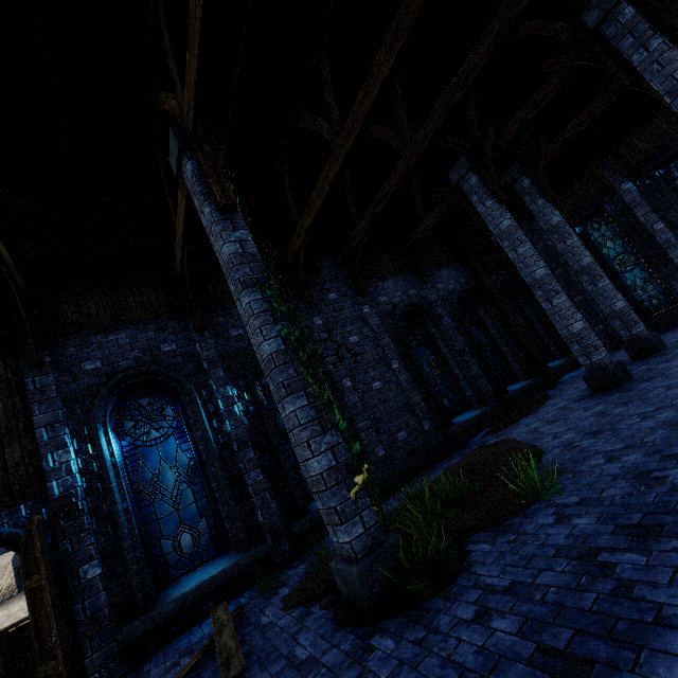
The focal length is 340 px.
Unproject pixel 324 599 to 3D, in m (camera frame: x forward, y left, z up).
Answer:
(4.45, 0.19, -3.41)

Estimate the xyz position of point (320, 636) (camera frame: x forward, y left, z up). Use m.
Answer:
(3.63, 0.20, -3.18)

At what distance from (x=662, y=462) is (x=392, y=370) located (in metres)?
6.62

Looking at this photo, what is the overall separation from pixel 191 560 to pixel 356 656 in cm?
473

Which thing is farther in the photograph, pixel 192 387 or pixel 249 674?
pixel 192 387

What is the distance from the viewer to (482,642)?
2.51m

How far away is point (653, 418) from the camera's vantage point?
201 inches

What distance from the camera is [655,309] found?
13508mm

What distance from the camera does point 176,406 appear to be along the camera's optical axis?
751cm

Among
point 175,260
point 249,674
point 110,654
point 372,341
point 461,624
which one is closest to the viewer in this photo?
point 461,624

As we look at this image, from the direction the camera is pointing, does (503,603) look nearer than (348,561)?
Yes

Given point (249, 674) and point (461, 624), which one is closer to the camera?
point (461, 624)

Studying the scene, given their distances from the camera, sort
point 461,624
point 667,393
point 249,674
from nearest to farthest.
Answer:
point 461,624, point 249,674, point 667,393

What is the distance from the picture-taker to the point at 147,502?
6.55 meters

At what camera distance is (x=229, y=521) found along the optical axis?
659 centimetres

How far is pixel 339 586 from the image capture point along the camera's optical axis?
3982mm

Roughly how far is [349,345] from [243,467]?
4318 millimetres

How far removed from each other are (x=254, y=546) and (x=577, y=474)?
5613mm

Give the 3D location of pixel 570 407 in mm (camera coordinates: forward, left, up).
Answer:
(8266, -5644, -1666)

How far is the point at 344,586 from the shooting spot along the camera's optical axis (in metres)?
3.86

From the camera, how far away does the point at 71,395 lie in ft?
21.1

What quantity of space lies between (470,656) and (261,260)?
4776mm

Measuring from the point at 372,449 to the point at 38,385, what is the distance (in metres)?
7.06
